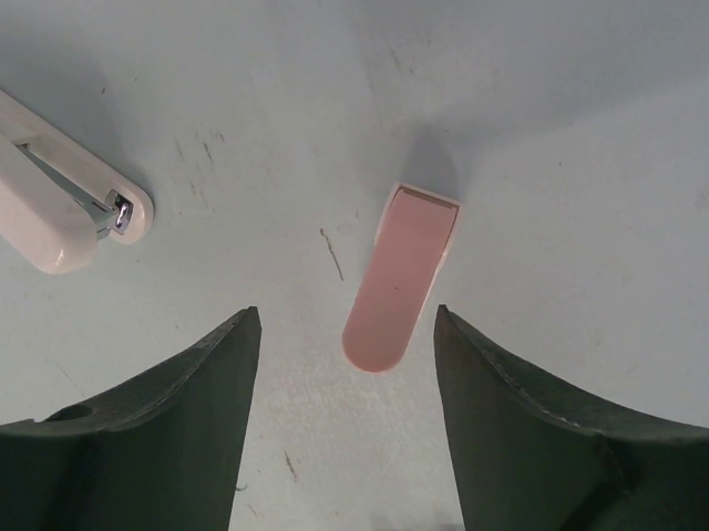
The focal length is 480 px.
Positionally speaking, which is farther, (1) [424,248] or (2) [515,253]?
(2) [515,253]

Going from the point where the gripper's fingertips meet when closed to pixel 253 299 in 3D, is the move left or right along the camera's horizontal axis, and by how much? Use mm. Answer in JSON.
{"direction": "left", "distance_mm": 47}

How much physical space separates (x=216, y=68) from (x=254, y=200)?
5.6cm

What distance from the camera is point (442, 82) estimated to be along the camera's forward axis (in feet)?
0.561

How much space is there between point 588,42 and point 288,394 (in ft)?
0.672

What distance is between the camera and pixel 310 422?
10.12 inches

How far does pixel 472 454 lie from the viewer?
4.11 inches

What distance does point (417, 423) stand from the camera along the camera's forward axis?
23.8 centimetres

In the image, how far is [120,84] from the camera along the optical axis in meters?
0.205

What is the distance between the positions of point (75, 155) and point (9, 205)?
0.043 m

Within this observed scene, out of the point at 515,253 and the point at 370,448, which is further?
the point at 370,448

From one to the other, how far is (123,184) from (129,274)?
5.4cm

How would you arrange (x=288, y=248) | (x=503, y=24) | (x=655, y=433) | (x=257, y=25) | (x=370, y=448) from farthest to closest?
(x=370, y=448) > (x=288, y=248) > (x=257, y=25) > (x=503, y=24) > (x=655, y=433)

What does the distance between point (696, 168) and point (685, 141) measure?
11mm

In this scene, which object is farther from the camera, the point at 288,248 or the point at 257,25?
the point at 288,248

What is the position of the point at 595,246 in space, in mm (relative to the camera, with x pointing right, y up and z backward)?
(91, 7, -180)

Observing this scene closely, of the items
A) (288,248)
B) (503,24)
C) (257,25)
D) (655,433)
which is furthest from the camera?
(288,248)

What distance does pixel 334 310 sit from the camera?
0.734 feet

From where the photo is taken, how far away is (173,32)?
0.622ft

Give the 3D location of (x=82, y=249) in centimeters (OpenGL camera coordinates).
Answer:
(-10.9, 0.6, -19.0)

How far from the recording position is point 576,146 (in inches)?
6.61

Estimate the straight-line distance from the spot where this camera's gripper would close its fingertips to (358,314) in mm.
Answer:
13

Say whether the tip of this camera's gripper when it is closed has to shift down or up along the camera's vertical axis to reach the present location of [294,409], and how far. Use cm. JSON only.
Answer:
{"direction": "down", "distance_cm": 6.1}

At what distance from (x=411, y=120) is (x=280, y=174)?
0.060 meters

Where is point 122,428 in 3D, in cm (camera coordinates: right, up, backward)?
(-3.1, -2.2, -6.3)

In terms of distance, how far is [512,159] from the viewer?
6.91 inches

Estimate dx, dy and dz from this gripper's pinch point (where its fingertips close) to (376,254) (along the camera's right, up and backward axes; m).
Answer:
(0.010, 0.021, -0.014)
